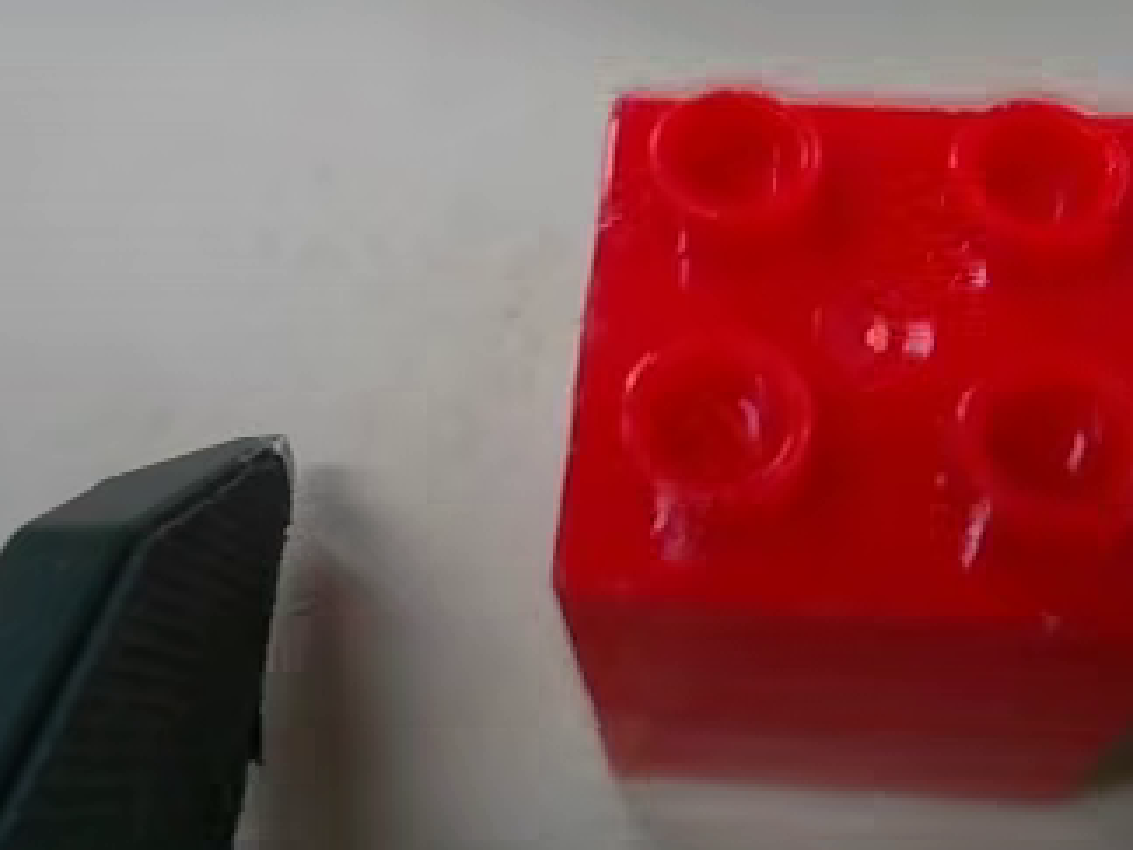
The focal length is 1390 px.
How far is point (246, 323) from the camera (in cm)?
11.8
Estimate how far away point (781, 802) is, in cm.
9.7
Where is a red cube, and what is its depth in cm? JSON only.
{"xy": [879, 494], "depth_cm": 7.6}
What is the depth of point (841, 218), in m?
0.084
